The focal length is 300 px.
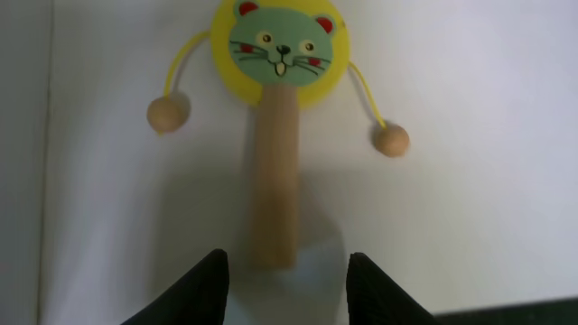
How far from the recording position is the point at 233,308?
0.326ft

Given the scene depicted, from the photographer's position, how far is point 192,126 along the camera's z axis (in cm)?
10.7

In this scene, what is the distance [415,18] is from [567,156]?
9.1cm

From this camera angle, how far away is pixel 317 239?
0.10m

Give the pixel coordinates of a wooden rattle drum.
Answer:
(277, 107)

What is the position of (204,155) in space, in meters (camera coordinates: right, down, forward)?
(-0.030, -0.003, 0.106)

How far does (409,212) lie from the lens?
0.12 metres

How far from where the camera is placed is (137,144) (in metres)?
0.10

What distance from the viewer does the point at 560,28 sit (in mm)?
138

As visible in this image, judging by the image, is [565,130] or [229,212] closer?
[229,212]

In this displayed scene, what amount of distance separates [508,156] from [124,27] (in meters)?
0.16

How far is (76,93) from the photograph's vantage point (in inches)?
4.11

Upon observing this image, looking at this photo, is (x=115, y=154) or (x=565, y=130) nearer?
(x=115, y=154)

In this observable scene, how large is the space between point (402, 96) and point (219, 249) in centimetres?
9.2

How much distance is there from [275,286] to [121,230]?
0.184 feet

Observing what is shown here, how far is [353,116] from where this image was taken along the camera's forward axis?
0.368 ft

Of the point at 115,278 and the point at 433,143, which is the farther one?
the point at 433,143

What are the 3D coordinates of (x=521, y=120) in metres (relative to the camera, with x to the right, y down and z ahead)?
(0.103, -0.020, 0.129)
